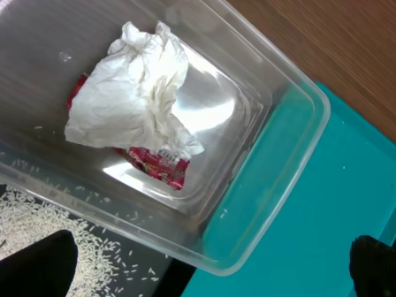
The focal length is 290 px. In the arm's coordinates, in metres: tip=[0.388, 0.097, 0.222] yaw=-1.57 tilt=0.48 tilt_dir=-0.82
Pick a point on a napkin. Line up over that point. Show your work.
Napkin: at (139, 86)
Spot straight below the gripper: (143, 155)
Offset right in the picture ≈ -0.002 m
Offset up in the picture ≈ 0.062 m
Picture right, in the arm's axes = (cos(yaw), sin(yaw)) = (cos(-1.57), sin(-1.57)) = (0.001, -1.000)
Picture up, in the arm's axes = (-sin(yaw), cos(yaw)) = (1.000, 0.001)
Move = offset right × picture right + offset up × picture up = -0.002 × (0.001, -1.000) + 0.062 × (1.000, 0.001) = (0.062, 0.002) m
Goal = tip + move = (0.388, 0.097) + (0.062, 0.002) = (0.450, 0.099) m
Distance to move = √(0.062² + 0.002²) = 0.062 m
Lined up before the move (within 0.02 m)? 0.062 ≥ 0.02, so no
